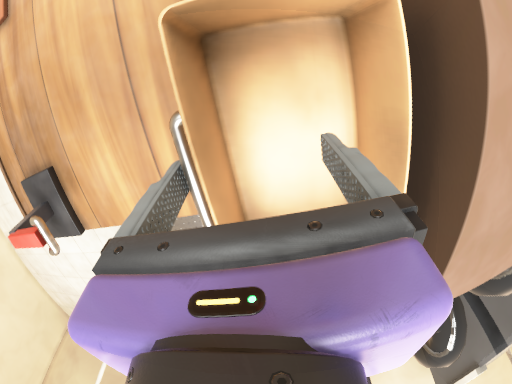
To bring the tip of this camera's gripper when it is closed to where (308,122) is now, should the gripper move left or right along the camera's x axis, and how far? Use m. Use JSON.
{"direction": "right", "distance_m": 0.053}

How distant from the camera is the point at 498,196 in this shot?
0.333ft

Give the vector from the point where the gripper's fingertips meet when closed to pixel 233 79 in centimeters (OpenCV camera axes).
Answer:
(-1.9, -7.8, 1.4)

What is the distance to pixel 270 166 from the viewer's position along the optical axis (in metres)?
0.240

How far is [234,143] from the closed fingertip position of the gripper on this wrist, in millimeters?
53

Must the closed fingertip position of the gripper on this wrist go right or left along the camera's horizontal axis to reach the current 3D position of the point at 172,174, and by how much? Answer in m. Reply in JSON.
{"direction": "left", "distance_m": 0.058}

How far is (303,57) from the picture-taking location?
0.186 m

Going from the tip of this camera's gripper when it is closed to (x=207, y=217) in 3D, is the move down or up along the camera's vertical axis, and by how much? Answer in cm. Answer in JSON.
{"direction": "down", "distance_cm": 4.7}

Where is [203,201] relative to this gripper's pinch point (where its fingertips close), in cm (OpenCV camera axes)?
(-4.0, 3.4, 0.0)

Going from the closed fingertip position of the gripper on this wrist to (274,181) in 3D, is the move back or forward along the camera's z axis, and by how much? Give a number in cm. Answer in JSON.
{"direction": "forward", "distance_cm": 6.4}

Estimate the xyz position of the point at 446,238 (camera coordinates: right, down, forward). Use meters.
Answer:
(0.146, 0.036, 0.134)

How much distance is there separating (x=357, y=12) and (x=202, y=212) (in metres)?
0.210

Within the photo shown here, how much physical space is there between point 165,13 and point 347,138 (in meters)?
0.198

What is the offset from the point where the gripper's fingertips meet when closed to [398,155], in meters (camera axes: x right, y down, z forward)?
(0.104, 0.000, -0.041)

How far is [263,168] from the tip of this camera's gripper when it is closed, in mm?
58

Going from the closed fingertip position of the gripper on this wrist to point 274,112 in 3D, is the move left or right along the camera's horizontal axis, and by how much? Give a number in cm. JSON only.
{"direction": "right", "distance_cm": 2.0}

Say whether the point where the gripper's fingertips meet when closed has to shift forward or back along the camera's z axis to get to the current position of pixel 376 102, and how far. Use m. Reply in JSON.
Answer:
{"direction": "back", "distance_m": 0.025}

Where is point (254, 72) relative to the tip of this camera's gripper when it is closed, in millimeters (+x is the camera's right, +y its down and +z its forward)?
(1, -84, 11)

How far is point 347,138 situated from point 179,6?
19.3 cm

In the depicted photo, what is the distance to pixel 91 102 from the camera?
0.709 feet
